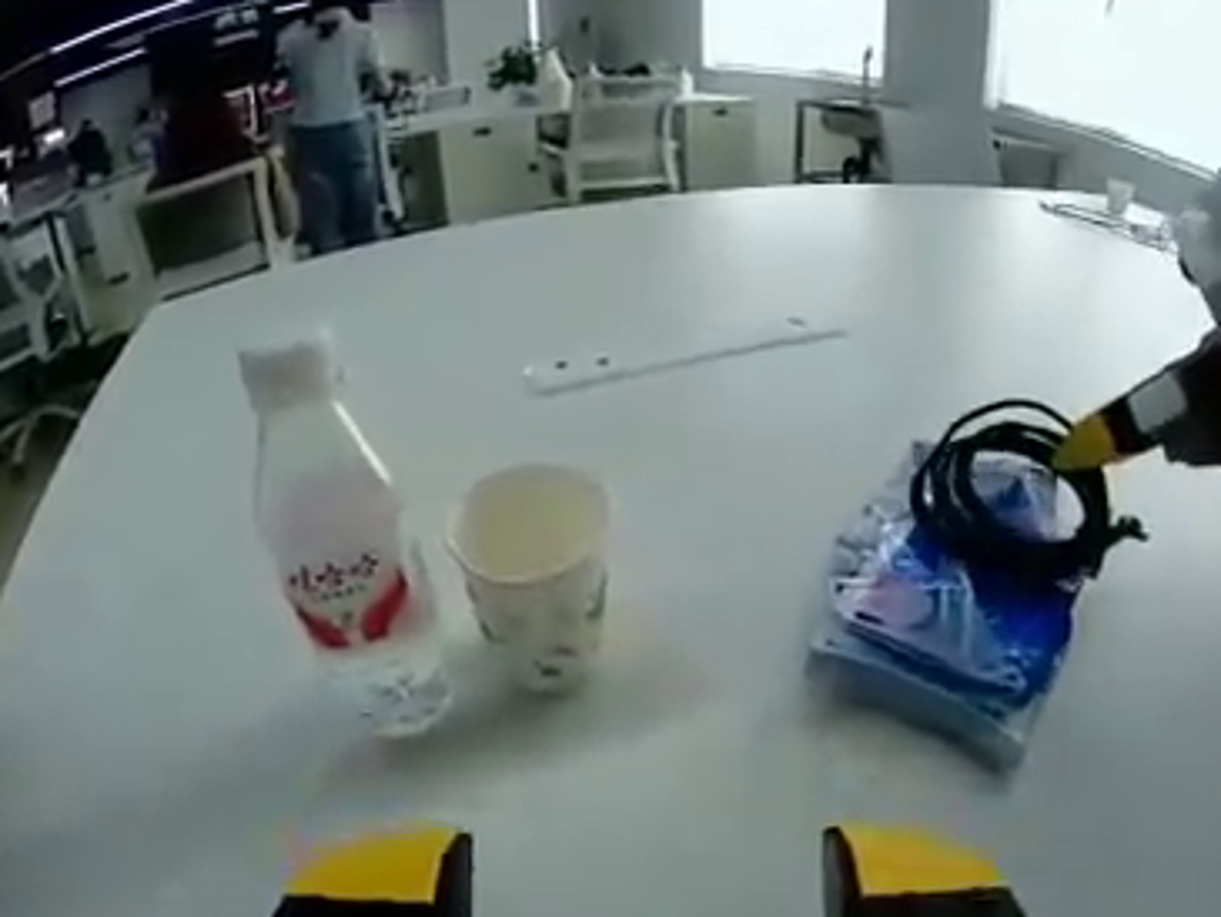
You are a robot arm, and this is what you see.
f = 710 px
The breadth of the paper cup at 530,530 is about fifty-two millimetres.
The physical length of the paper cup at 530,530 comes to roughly ninety-six millimetres.
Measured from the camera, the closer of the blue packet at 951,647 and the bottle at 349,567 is the bottle.
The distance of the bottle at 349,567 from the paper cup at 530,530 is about ninety-five millimetres.
